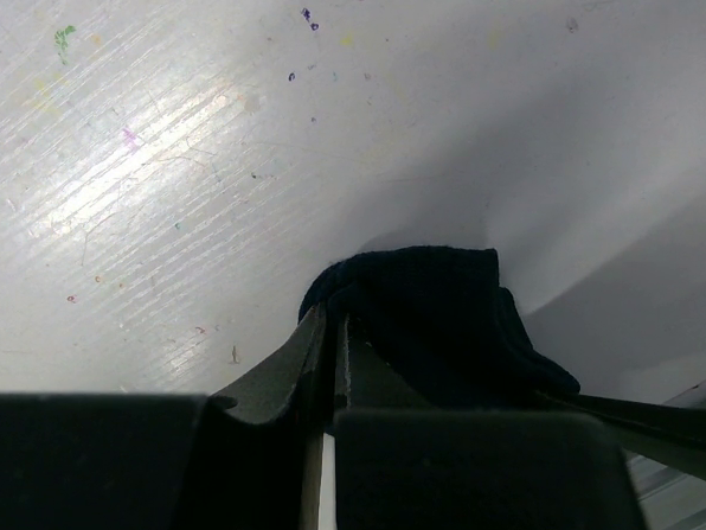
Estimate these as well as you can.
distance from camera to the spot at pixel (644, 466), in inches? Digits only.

7.3

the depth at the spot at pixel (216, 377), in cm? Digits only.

16.6

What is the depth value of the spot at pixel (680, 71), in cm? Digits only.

13.7

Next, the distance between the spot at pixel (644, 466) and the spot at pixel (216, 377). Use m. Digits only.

0.173

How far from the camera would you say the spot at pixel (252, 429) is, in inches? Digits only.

1.7

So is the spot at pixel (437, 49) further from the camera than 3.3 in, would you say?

Yes

